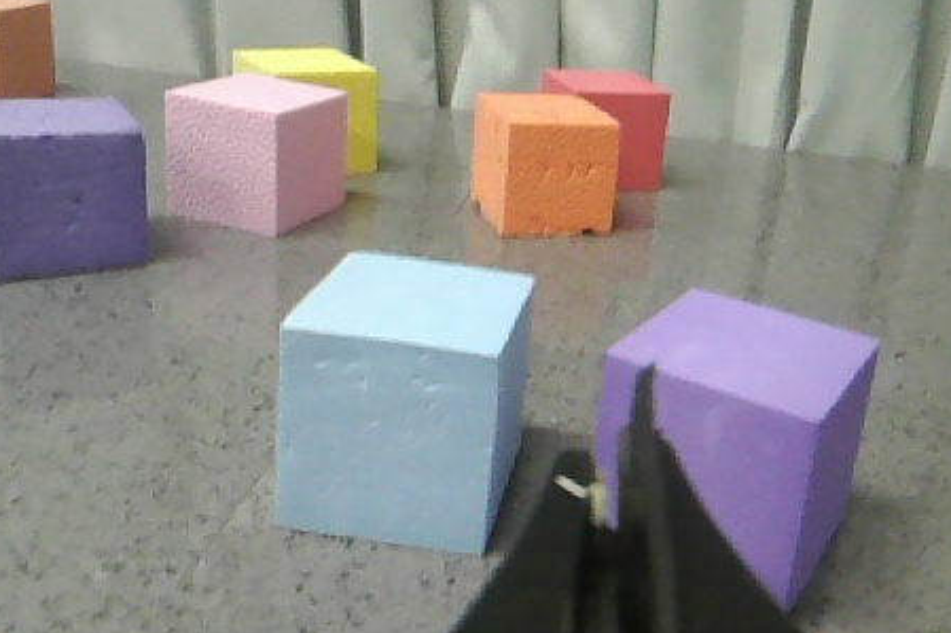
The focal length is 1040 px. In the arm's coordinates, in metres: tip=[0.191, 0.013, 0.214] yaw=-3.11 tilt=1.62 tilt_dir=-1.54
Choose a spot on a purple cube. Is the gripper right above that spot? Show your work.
Purple cube: pixel (58, 164)
Where the gripper would land: (621, 526)
Offset right in the picture ≈ -0.216 m
Offset up in the picture ≈ 0.303 m
Picture right, in the arm's axes = (cos(yaw), sin(yaw)) = (cos(-3.11), sin(-3.11)) = (-1.000, -0.032)
Picture up, in the arm's axes = (-sin(yaw), cos(yaw)) = (0.032, -1.000)
Move = offset right × picture right + offset up × picture up = -0.216 × (-1.000, -0.032) + 0.303 × (0.032, -1.000) = (0.226, -0.296) m
Goal = tip + move = (0.191, 0.013) + (0.226, -0.296) = (0.417, -0.283) m
Distance to move = √(0.226² + (-0.296)²) = 0.372 m
Lined up (within 0.02 m)? 0.372 ≥ 0.02, so no
